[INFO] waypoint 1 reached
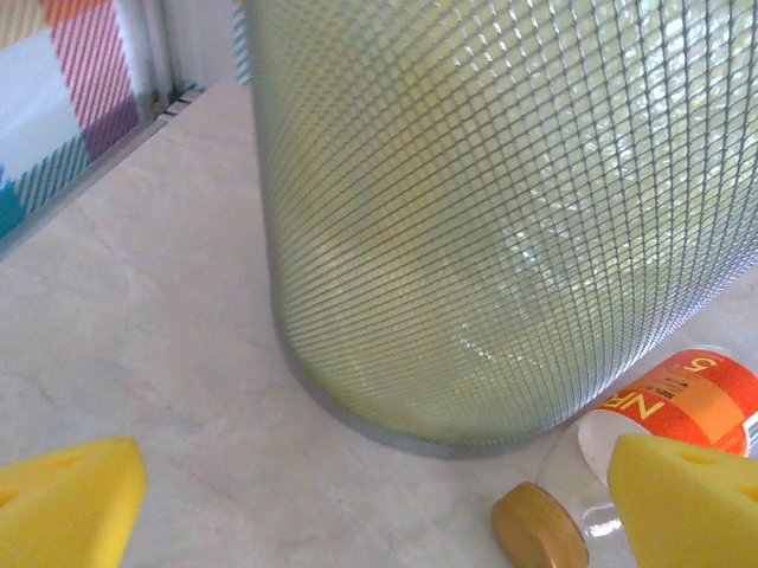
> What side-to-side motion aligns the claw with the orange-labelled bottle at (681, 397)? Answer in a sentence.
The lateral offset of the orange-labelled bottle at (681, 397) from the gripper fingertips is 15.0 centimetres right.
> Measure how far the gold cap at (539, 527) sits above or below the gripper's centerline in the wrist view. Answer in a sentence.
In the eye-in-hand camera, the up/down gap between the gripper's aim and the gold cap at (539, 527) is 9.9 centimetres down.
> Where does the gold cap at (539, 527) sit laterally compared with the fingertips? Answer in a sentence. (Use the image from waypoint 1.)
The lateral move that lines the hand up with the gold cap at (539, 527) is 6.8 centimetres right.
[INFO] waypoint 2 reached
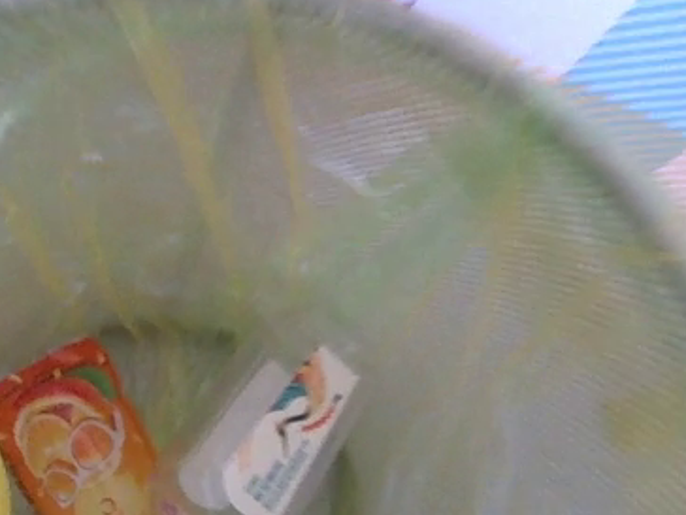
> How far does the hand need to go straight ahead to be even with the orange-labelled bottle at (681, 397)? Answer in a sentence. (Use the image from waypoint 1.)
In the gripper's forward direction, the gap from the tips to the orange-labelled bottle at (681, 397) measures 10.9 centimetres.
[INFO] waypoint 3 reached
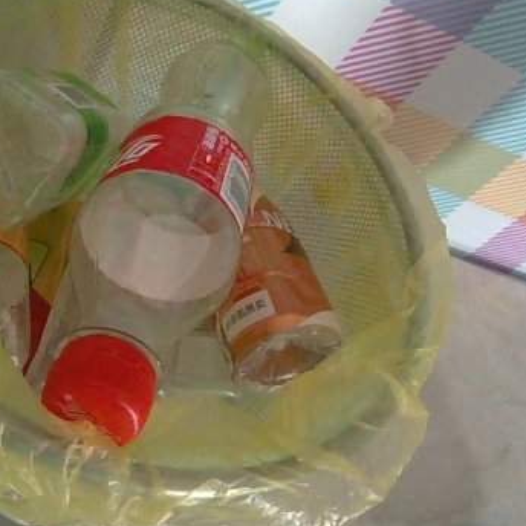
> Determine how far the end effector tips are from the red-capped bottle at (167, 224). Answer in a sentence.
The distance separating the red-capped bottle at (167, 224) from the fingertips is 12.2 centimetres.
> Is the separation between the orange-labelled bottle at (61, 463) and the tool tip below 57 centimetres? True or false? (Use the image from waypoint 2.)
true
